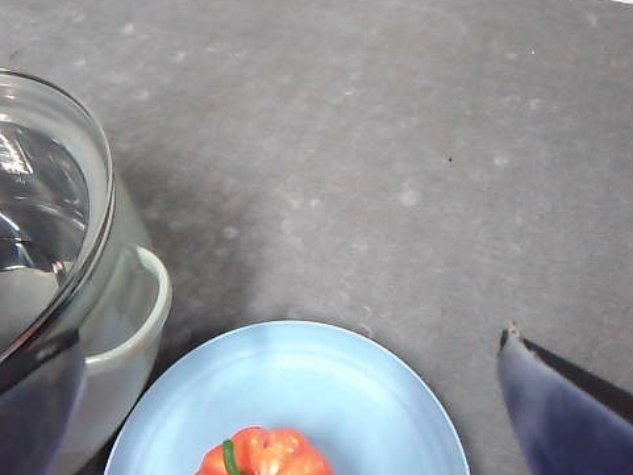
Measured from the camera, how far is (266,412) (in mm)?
369

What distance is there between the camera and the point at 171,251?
445 millimetres

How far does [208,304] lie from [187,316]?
0.66 inches

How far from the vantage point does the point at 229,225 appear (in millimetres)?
460

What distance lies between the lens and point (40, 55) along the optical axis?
59.9 cm

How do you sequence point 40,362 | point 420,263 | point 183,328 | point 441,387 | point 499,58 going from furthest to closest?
1. point 499,58
2. point 420,263
3. point 183,328
4. point 441,387
5. point 40,362

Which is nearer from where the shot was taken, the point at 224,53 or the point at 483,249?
the point at 483,249

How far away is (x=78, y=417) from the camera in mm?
298

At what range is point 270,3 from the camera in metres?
0.651

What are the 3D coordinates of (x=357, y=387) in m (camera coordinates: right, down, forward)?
(0.025, 0.094, 0.373)

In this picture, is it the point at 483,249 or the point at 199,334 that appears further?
the point at 483,249

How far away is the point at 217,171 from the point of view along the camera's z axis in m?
0.496

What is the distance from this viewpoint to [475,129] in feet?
1.707

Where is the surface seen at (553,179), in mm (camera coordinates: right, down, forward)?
(188, -46, 482)

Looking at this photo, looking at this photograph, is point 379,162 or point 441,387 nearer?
point 441,387

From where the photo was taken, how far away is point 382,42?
1.969ft

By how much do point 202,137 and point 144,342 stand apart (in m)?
0.288

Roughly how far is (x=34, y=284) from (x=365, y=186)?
260 millimetres

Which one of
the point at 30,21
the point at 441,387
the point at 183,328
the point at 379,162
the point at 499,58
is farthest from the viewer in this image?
the point at 30,21

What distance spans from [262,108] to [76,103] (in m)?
0.236

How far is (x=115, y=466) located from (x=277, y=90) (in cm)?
36.1

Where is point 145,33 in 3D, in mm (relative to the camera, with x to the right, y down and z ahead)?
(-181, -216, 621)

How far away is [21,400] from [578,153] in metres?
0.490
